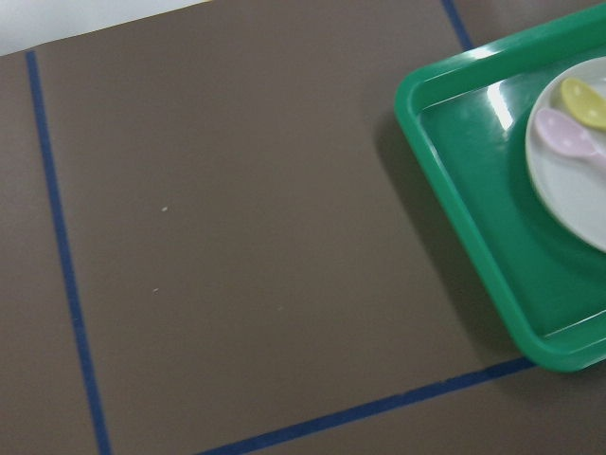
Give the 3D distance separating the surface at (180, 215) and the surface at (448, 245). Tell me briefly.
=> The 3D distance between the surface at (180, 215) and the surface at (448, 245) comes to 22.8 cm.
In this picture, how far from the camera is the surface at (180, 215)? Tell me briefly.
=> From the lens, the surface at (180, 215) is about 37.8 cm away.
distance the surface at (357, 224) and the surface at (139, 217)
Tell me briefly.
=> The surface at (357, 224) and the surface at (139, 217) are 18.7 cm apart.
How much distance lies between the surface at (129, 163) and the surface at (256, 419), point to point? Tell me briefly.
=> The surface at (256, 419) lies at a distance from the surface at (129, 163) of about 24.2 cm.
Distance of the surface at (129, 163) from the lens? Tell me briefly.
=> In camera coordinates, the surface at (129, 163) has a depth of 38.9 cm.
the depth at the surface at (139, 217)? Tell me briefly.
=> Along the camera's viewing axis, the surface at (139, 217) is 37.8 cm out.
